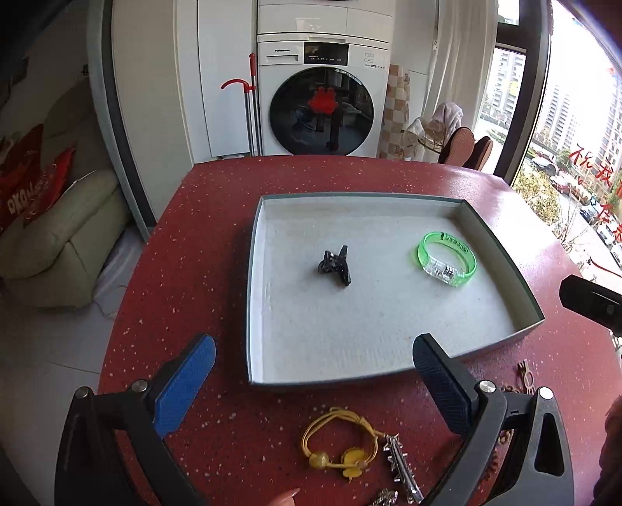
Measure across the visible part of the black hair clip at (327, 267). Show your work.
Actual size ≈ 3.0 cm
Edge pixels: (317, 269), (347, 265)
Apparent size = √((347 - 317)² + (269 - 265)²) = 30 px
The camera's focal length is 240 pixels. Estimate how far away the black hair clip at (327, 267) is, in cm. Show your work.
Depth = focal length · actual size / apparent size = 240 · 3.0 / 30 = 24.0 cm
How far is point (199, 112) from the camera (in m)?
0.796
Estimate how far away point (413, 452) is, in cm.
12.8
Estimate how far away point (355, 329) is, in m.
0.198
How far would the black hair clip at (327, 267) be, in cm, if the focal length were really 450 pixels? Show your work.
Depth = focal length · actual size / apparent size = 450 · 3.0 / 30 = 45.0 cm
